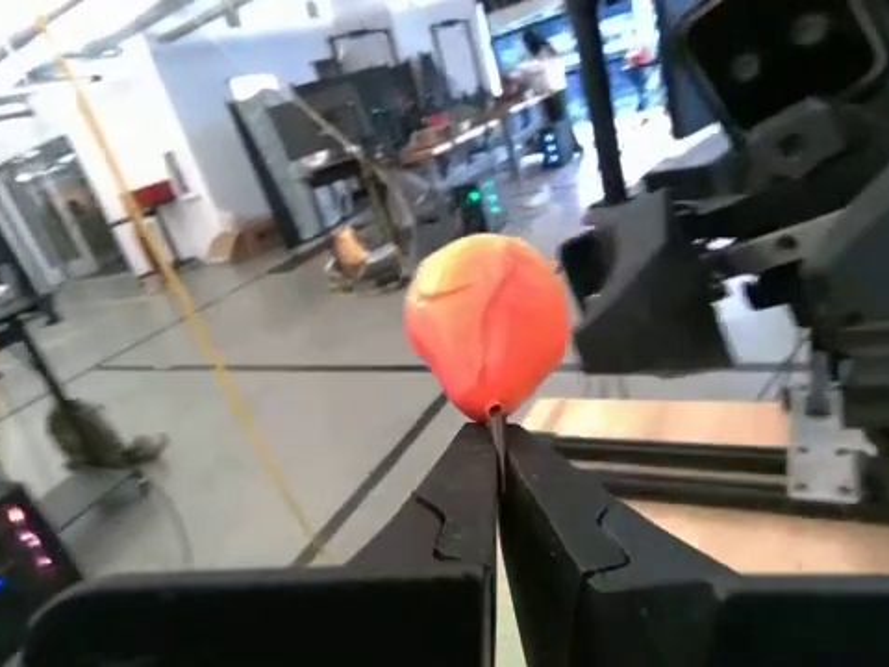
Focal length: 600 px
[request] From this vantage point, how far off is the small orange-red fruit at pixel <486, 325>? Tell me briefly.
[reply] The camera sees the small orange-red fruit at pixel <486, 325> at a depth of 10.4cm.
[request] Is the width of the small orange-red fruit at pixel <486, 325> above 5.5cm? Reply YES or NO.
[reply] NO.
